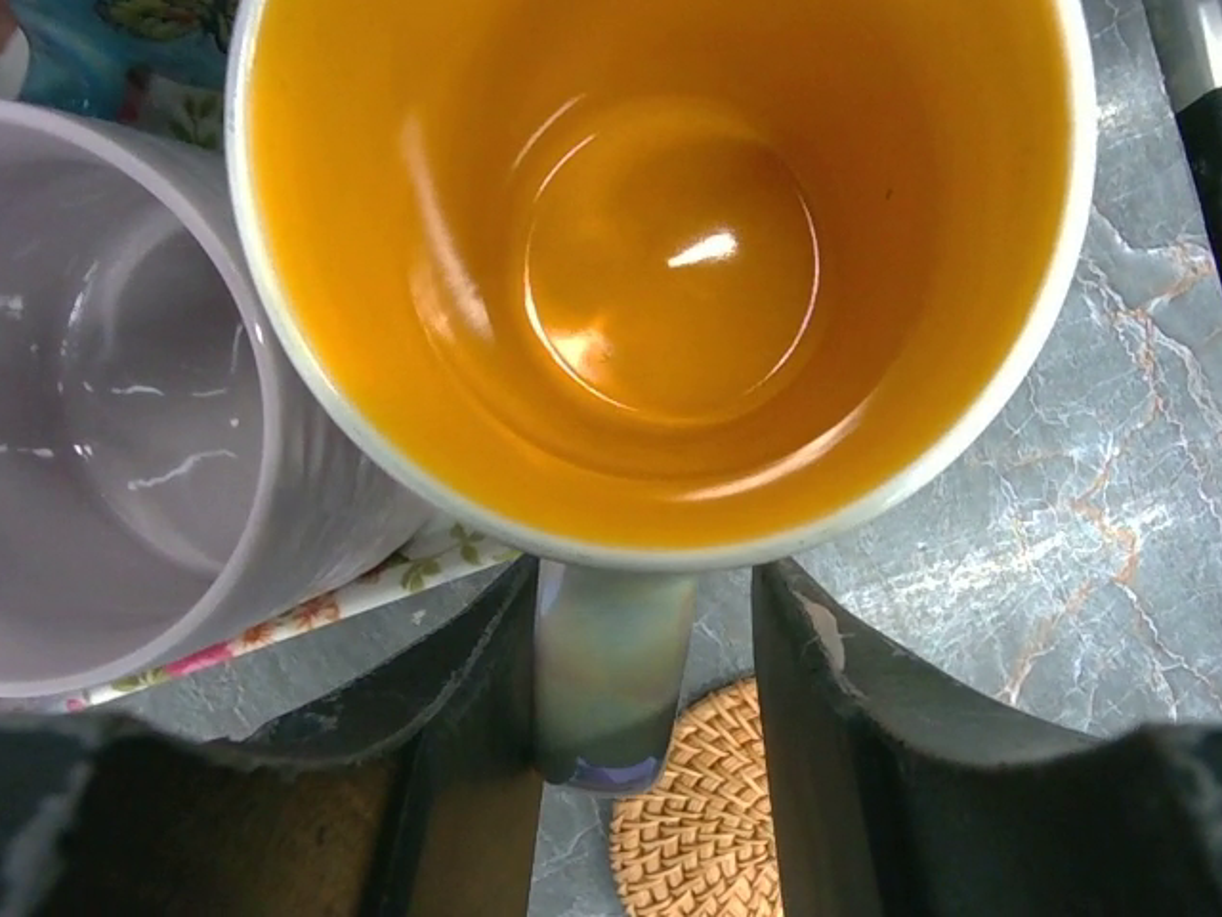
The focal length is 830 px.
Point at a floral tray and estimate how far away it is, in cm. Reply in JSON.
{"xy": [384, 579], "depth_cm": 20.4}
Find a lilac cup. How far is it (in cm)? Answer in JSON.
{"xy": [35, 402], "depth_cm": 18.4}
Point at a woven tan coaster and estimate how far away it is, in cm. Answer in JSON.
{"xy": [701, 812], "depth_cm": 21.3}
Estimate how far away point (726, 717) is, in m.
0.210
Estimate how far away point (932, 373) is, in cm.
9.2
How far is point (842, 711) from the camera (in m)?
0.078
